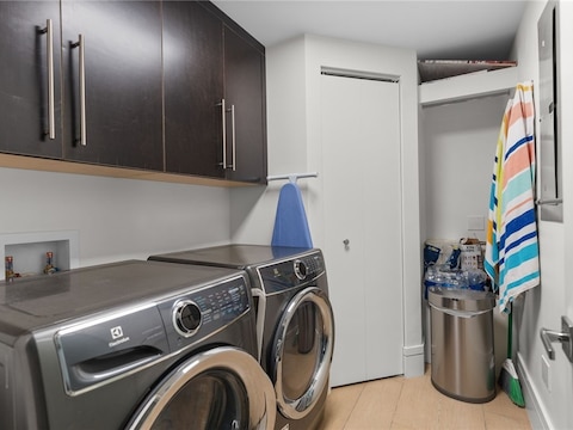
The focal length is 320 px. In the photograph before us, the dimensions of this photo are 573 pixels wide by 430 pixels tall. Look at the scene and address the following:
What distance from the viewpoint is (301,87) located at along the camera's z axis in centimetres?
204

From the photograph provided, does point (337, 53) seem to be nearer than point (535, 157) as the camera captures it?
No

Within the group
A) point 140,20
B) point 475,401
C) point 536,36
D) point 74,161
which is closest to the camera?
point 74,161

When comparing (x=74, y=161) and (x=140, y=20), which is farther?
(x=140, y=20)

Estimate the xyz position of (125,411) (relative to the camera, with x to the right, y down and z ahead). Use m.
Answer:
(-0.34, 0.42, 0.69)

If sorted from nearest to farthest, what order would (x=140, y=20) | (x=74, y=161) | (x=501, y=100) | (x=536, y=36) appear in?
(x=74, y=161)
(x=140, y=20)
(x=536, y=36)
(x=501, y=100)

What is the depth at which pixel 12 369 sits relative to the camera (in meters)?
0.59

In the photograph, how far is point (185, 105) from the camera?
4.72 ft

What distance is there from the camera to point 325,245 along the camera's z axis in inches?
82.2

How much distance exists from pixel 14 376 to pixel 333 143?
189cm

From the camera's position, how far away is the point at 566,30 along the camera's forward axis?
40.5 inches

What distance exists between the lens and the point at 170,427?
846 mm

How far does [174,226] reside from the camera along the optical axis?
180 centimetres

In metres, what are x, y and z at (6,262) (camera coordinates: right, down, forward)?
(-0.99, 0.17, 1.14)

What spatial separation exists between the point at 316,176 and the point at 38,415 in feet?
5.57

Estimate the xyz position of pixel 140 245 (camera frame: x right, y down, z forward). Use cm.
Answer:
(-73, 15, 161)

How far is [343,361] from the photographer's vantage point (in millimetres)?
2127

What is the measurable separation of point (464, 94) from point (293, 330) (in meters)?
1.96

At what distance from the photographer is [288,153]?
2.10 meters

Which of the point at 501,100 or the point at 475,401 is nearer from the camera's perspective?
the point at 475,401

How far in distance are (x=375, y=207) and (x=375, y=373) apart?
112cm

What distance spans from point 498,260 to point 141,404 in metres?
1.84

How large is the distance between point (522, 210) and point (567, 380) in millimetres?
753
